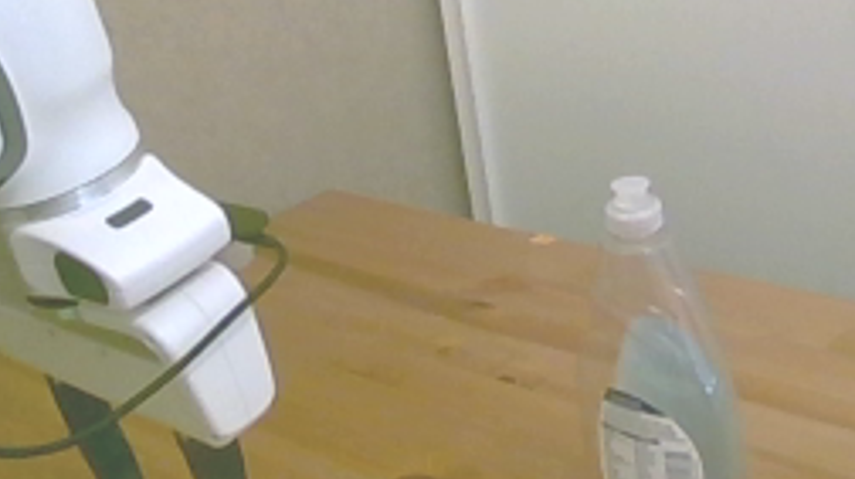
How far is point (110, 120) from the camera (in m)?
0.619
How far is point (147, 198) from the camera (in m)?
0.620
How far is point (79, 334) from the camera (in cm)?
65.5
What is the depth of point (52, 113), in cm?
59.2
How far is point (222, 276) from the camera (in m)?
0.612
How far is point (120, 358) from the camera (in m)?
0.637
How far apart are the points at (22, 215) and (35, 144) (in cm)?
3.9
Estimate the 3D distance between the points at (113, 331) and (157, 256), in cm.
7.3
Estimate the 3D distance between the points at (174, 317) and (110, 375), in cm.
8.7
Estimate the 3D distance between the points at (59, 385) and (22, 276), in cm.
12.7
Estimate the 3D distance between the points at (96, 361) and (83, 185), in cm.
10.3
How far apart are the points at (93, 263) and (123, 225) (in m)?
0.023
